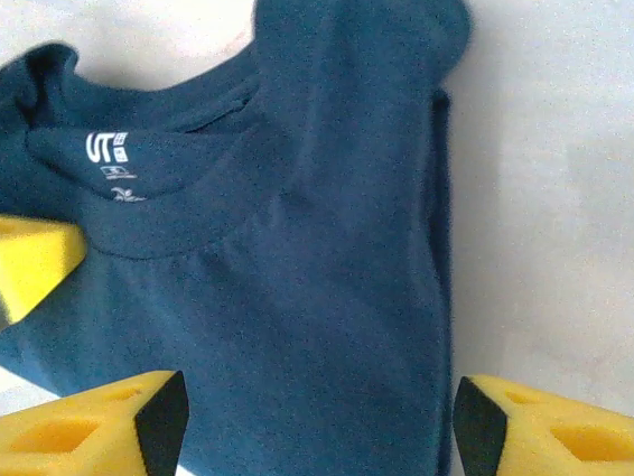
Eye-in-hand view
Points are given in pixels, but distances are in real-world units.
Euclidean distance pixel column 70, row 226 to pixel column 505, row 179	0.167m
range delta pixel column 49, row 101 minus pixel column 204, row 422	0.051m
pixel column 226, row 194 depth estimate	0.151m
pixel column 505, row 179 z distance from camera	0.128m
sensor-to-pixel column 316, row 444 distance	0.137m
depth of pixel column 115, row 128	0.185m
pixel column 70, row 226 distance from viewpoint	0.181m
spatial distance pixel column 316, row 444 to pixel column 115, row 128	0.148m
